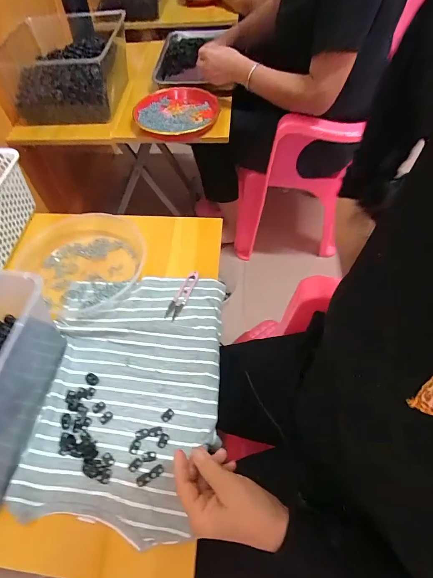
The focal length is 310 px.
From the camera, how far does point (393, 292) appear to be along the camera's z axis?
51.6 cm

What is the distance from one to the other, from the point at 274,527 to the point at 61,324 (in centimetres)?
40.0

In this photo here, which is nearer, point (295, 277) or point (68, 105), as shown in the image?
point (68, 105)

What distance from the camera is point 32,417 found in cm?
37.9

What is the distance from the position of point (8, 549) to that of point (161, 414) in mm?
235

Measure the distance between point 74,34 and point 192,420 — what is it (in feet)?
3.765

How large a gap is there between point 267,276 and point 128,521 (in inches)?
40.99

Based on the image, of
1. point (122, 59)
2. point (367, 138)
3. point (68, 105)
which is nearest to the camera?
point (367, 138)

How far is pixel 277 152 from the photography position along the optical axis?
907mm

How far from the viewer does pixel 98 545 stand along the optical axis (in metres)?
0.310

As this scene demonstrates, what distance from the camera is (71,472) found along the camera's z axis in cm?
34.9

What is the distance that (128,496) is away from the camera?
13.32 inches

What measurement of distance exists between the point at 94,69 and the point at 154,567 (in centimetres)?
101.0

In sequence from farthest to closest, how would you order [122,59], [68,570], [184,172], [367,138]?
[184,172] → [122,59] → [367,138] → [68,570]

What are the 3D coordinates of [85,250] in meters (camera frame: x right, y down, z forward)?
(-0.261, -0.067, 0.588)

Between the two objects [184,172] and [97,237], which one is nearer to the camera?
[97,237]

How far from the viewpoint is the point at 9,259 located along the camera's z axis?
0.568 meters

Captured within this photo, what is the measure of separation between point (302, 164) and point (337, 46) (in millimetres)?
282

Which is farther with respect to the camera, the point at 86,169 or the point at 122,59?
the point at 86,169

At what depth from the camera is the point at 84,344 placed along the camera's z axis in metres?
0.461

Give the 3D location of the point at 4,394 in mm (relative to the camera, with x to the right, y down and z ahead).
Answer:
(-315, 159, 401)

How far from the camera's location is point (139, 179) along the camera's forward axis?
109.3cm

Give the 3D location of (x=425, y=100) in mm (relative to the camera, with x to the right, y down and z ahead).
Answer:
(221, -197, 402)
